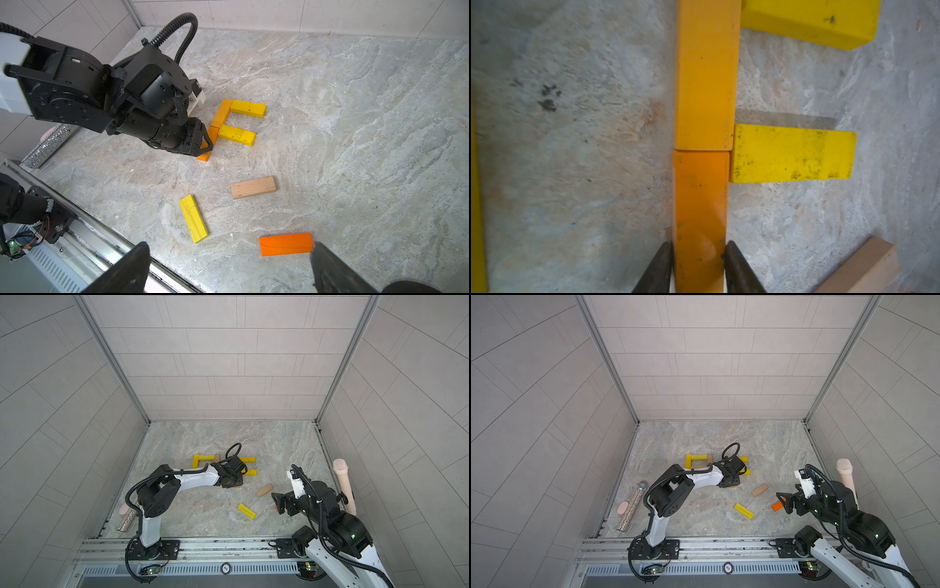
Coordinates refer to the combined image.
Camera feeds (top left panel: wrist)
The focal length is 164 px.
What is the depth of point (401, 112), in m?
0.357
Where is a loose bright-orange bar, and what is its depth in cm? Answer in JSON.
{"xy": [285, 244], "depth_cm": 28.9}
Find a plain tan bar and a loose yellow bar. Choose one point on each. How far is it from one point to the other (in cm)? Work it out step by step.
Plain tan bar: pixel (253, 186), depth ~ 34.0 cm
Loose yellow bar: pixel (194, 218), depth ~ 33.6 cm
Gap in the image plane ~ 13.5 cm
Depth gap = 34.0 - 33.6 = 0.4 cm
Total distance = sqrt(gap in the image plane**2 + depth gap**2) = sqrt(13.5**2 + 0.4**2) = 13.5 cm
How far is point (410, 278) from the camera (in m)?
0.247
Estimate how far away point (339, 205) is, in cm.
30.5
